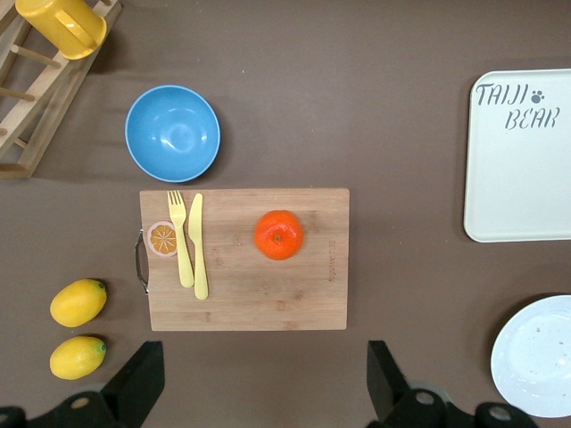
Input: How far away does point column 238, row 151 sit from the point where this was shot?
(A) 1.038 m
(B) 1.985 m
(C) 0.283 m
(D) 0.542 m
Output: D
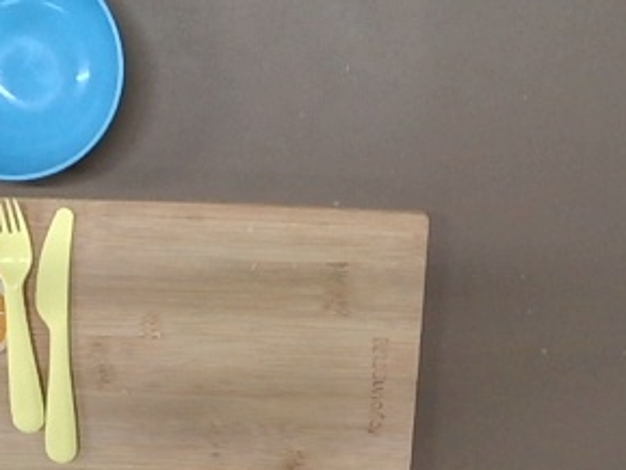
Input: How far away does point column 18, row 53 sit from the point where this was shot?
(A) 1.089 m
(B) 0.526 m
Output: B
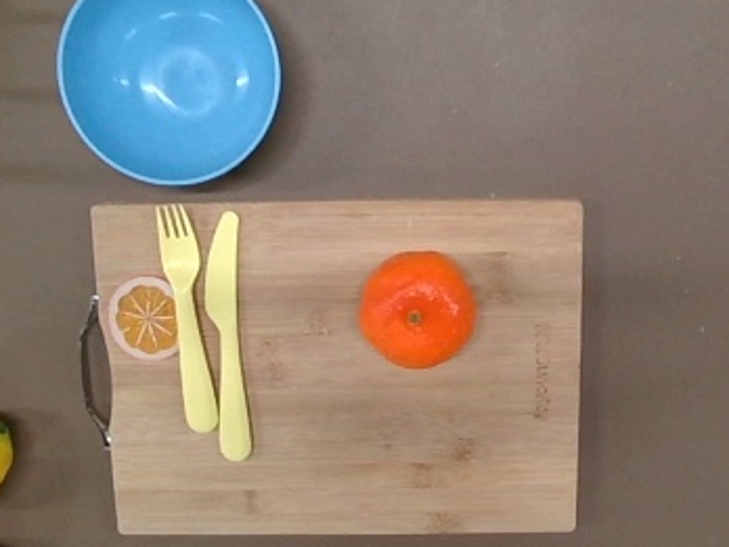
Input: How far away does point column 168, row 501 sit from the point where this was shot?
(A) 0.591 m
(B) 0.316 m
Output: A
